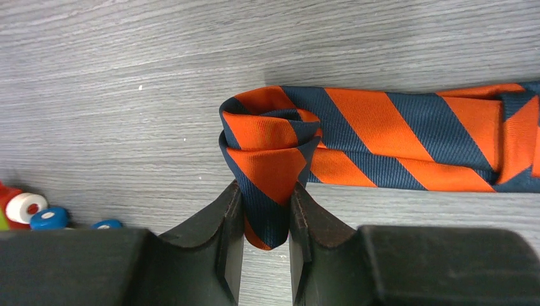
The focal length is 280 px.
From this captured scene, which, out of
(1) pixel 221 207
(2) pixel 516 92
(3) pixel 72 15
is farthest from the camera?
(3) pixel 72 15

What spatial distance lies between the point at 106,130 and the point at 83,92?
1.23 inches

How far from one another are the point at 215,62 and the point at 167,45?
0.034 meters

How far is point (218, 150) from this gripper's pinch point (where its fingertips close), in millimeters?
55

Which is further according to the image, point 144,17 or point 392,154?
point 144,17

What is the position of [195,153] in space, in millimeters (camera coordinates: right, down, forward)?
(-53, -1, 195)

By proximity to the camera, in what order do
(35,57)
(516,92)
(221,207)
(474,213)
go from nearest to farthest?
(221,207) → (516,92) → (474,213) → (35,57)

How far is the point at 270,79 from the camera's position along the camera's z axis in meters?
0.160

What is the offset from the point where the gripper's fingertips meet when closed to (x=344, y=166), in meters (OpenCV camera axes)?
(0.046, -0.011, 0.009)

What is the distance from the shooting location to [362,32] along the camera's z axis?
138 millimetres

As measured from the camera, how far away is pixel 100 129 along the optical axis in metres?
0.211

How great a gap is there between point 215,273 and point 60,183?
0.253m

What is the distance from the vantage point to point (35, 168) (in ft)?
0.823

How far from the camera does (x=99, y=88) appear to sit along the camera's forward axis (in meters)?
0.196

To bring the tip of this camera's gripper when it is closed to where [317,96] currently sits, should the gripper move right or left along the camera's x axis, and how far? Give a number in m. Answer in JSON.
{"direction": "right", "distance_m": 0.028}

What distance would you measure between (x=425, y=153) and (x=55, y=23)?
0.247 meters

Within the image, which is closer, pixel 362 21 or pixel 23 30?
pixel 362 21

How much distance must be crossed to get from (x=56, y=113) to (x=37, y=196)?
0.312 feet

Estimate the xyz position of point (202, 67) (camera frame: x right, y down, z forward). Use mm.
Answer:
(-42, -53, 169)

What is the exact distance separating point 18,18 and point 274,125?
0.706 ft

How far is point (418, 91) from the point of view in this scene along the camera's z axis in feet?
0.462

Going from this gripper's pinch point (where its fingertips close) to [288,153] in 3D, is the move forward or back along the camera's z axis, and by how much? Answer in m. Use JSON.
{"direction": "back", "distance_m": 0.039}

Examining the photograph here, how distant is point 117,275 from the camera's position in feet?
0.104

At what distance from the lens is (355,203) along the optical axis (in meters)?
0.175

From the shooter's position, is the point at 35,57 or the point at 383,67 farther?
the point at 35,57

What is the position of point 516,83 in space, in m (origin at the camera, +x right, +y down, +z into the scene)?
(0.114, -0.033, 0.126)

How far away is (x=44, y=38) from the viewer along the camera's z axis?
19.3cm
